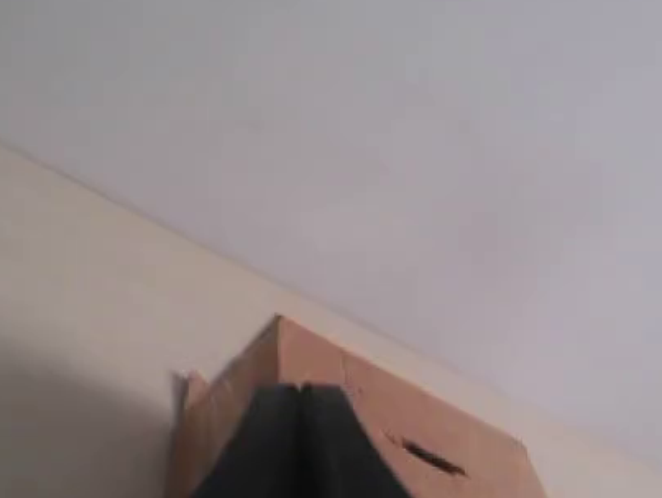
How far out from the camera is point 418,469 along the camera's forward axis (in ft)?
1.390

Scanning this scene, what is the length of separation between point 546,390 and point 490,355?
0.286ft

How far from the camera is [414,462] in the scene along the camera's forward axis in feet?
1.397

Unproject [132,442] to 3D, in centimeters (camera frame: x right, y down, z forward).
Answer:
(-11.5, 11.2, 46.6)

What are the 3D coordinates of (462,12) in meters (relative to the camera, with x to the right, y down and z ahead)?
(0.105, -0.190, 0.650)

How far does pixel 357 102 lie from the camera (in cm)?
68.0

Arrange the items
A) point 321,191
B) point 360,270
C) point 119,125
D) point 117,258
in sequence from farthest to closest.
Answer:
point 360,270, point 321,191, point 119,125, point 117,258

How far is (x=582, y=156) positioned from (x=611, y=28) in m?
0.118

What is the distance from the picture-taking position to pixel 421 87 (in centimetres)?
68.0

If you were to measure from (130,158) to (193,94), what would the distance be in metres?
0.079

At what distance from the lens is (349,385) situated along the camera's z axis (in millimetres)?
449

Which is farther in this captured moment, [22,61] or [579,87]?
[579,87]

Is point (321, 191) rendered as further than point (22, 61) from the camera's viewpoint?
Yes

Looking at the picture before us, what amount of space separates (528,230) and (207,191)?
30.6cm

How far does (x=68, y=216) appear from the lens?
621 mm

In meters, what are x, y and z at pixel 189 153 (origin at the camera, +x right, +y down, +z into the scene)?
(-0.121, -0.081, 0.684)

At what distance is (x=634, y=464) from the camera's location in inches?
37.66

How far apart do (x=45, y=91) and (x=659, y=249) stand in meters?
0.590

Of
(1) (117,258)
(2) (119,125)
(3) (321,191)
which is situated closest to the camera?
(1) (117,258)

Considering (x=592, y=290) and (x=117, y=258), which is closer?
(x=117, y=258)

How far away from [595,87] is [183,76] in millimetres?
351

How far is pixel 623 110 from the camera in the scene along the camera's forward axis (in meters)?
0.720

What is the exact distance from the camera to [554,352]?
870 mm
